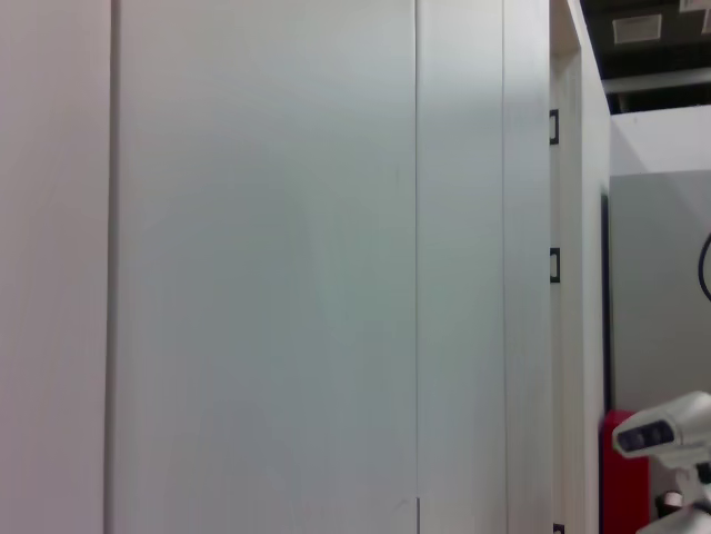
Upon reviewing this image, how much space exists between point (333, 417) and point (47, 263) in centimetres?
25.3

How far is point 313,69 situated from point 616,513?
204.2 cm

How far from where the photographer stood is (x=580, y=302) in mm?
1893

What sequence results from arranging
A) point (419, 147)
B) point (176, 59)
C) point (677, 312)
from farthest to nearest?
point (677, 312), point (419, 147), point (176, 59)

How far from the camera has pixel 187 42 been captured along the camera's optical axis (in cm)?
32.8

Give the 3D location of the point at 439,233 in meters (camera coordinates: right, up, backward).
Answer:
(0.090, 0.037, -0.669)

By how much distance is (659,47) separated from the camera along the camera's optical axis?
5.156m

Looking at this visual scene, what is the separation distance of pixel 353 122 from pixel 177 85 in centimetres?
19.4

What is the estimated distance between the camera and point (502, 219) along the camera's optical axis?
91.9 centimetres

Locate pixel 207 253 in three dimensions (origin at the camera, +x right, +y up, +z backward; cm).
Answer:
(-7.0, 0.8, -33.8)

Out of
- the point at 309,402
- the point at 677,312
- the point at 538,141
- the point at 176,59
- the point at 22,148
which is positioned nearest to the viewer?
the point at 22,148

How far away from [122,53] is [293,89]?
0.143 m

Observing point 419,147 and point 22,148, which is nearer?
point 22,148

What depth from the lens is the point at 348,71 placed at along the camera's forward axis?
487 mm

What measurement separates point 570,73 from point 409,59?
1599mm

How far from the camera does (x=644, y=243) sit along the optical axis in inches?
96.10

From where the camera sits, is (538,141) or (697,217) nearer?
(538,141)

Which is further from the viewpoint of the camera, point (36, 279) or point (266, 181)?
point (266, 181)

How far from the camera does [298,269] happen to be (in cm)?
42.0

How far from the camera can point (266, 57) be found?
15.37 inches

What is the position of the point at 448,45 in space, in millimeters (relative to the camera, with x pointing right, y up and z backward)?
(103, 231, -699)

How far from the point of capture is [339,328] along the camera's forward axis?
18.49 inches

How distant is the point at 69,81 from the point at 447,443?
0.532 metres
